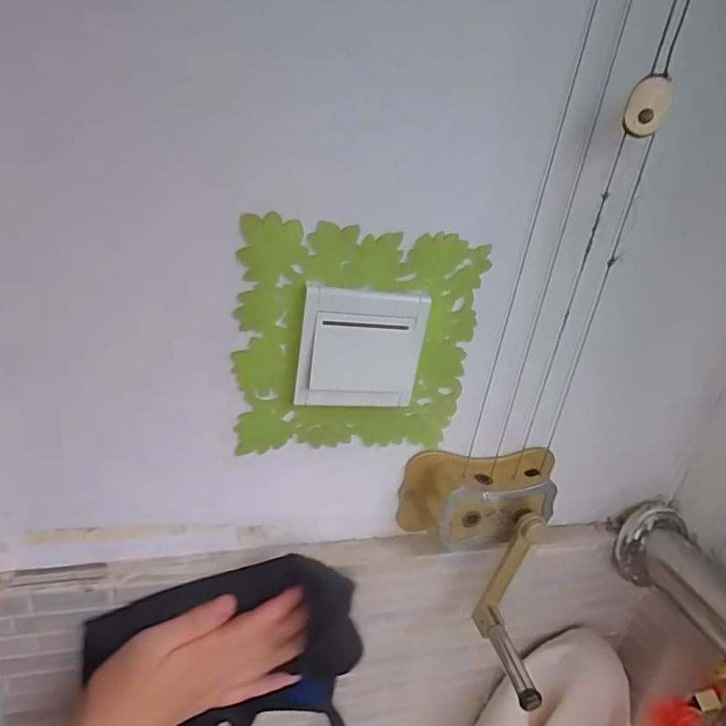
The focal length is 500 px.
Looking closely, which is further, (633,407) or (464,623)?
(633,407)

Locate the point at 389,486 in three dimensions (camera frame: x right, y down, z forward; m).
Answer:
(0.028, 0.127, 0.513)

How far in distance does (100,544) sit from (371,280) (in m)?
0.272

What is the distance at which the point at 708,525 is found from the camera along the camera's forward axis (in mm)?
472

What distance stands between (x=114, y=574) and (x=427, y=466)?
24.3 centimetres

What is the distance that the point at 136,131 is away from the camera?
315 millimetres

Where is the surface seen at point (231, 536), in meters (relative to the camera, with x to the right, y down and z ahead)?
(-0.101, 0.132, 0.380)

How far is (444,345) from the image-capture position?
35.9 cm

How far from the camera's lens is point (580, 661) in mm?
459

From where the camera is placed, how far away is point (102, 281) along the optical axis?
442mm

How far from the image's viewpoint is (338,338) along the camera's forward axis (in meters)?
0.328

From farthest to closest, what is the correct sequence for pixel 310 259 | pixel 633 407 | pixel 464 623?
1. pixel 633 407
2. pixel 464 623
3. pixel 310 259

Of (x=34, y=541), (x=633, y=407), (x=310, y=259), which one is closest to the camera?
(x=310, y=259)

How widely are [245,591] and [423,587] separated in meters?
0.154

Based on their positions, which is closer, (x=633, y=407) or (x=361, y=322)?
(x=361, y=322)

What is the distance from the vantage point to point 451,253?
0.332m

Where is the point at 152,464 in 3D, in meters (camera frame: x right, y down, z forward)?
(-0.210, 0.101, 0.497)

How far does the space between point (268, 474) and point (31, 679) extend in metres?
0.239

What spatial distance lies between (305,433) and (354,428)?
3.6cm

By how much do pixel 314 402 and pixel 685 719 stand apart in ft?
1.230

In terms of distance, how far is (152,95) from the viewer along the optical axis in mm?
276

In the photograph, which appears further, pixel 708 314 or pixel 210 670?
pixel 708 314

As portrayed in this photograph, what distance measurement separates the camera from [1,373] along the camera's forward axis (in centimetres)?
47.6
